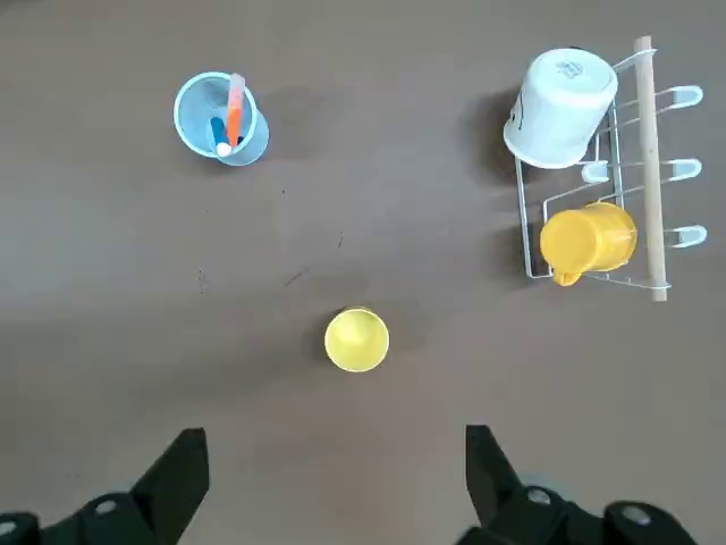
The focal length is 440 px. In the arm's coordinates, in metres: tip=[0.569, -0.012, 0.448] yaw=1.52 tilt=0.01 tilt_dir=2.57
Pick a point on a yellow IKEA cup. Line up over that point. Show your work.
Yellow IKEA cup: at (593, 237)
Going straight down, the gripper lands at: (356, 281)
Gap right in the image: about 0.233 m
Gap up in the image: about 0.060 m
Image right, in the arm's axes = (cos(yaw), sin(yaw)) = (cos(1.52), sin(1.52)) = (0.051, 0.999)
Image up, in the arm's axes = (-sin(yaw), cos(yaw)) = (-0.999, 0.051)
Move = gap right * image right + gap up * image up = 0.233 * (0.051, 0.999) + 0.060 * (-0.999, 0.051) = (-0.048, 0.236) m
New position = tip + move = (0.569, -0.012) + (-0.048, 0.236) = (0.521, 0.224) m
Distance to move = sqrt((-0.048)^2 + 0.236^2) = 0.241 m
Lined up before moving (within 0.02 m)? 0.241 >= 0.02, so no
